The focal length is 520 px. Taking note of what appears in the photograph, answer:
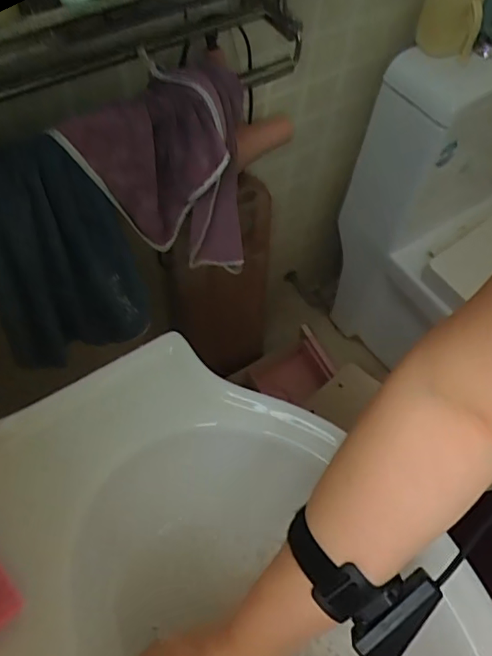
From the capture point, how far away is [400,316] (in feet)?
4.090

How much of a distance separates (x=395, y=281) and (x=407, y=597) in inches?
36.23

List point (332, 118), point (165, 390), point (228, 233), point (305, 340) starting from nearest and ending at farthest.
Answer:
point (165, 390)
point (228, 233)
point (332, 118)
point (305, 340)

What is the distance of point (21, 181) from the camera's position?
20.47 inches

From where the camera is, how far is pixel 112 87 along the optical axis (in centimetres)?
60.6

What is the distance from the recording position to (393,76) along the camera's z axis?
2.650ft

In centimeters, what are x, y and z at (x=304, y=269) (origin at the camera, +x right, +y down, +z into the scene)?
(14.5, -14.5, 130.5)

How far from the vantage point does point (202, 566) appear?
500 millimetres

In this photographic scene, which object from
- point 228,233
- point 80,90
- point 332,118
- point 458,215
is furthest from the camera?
point 458,215

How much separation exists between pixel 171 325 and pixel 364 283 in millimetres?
470

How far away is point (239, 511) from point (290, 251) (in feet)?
2.635

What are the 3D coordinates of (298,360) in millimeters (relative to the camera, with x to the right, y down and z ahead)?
(124, 78, 1240)

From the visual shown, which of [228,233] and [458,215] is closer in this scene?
[228,233]

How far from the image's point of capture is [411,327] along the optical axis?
4.111 ft

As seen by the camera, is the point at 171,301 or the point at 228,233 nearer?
the point at 228,233

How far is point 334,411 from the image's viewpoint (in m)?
1.122

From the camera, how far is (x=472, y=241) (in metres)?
0.981

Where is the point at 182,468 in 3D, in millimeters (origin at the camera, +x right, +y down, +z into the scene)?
(-60, 132, 493)

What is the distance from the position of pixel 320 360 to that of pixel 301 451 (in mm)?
734

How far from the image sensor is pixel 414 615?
35.1cm

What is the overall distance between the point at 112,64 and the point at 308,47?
12.85 inches

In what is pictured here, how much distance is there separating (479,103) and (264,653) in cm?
80.5

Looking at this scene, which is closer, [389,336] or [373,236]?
[373,236]
